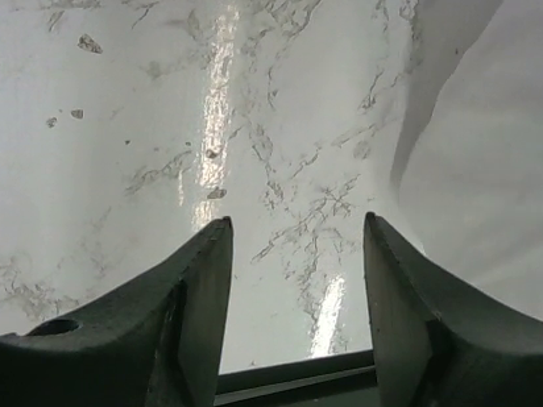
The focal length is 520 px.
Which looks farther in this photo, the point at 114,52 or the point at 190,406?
the point at 114,52

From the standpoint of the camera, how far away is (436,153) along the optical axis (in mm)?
318

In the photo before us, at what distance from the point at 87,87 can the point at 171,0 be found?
0.187 ft

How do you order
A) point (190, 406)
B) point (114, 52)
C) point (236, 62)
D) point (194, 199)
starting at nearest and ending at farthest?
point (190, 406) < point (114, 52) < point (236, 62) < point (194, 199)

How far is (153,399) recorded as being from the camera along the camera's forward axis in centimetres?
7.5

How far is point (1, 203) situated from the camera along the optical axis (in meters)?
0.257

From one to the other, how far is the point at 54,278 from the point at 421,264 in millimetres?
234

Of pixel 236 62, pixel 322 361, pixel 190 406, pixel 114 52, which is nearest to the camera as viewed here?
pixel 190 406

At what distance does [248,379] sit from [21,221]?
196 mm

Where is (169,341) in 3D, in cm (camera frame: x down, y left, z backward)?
(2.1, 1.6, -8.3)

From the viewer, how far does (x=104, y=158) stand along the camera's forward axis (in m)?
0.264

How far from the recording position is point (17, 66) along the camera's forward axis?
230 millimetres

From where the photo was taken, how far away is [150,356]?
0.240ft

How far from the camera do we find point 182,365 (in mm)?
91

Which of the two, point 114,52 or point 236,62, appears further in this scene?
point 236,62

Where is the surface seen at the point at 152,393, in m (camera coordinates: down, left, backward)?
(0.026, 0.016, -0.074)

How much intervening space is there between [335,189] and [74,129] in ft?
0.509

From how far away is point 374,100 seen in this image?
0.994ft

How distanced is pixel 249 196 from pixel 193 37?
0.098 m

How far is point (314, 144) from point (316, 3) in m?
0.081

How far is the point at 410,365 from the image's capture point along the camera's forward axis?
8.8cm

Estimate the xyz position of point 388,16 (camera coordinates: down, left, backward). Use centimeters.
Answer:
(-10.5, -6.5, -27.9)

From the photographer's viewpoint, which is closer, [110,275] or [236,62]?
[236,62]
